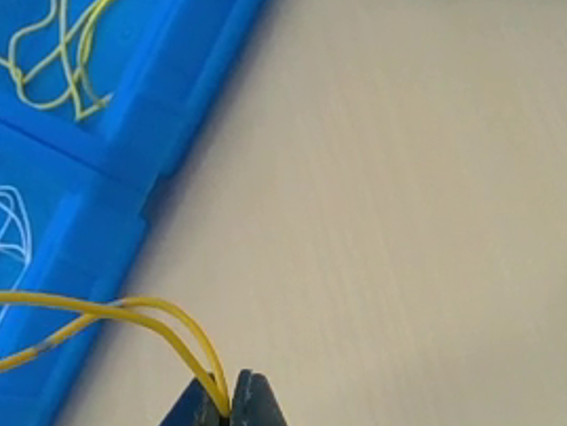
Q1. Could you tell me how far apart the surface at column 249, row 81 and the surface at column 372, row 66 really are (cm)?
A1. ~7 cm

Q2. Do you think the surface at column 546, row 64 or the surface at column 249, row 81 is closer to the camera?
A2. the surface at column 546, row 64

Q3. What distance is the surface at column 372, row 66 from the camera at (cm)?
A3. ~36 cm

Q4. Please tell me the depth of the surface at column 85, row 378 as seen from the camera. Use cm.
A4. ~40 cm

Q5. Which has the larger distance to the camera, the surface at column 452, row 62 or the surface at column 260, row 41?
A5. the surface at column 260, row 41

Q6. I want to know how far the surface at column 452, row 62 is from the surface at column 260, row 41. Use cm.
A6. ~11 cm

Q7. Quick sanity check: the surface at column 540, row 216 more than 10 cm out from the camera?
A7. yes

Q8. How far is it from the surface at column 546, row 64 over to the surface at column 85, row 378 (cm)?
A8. ~25 cm

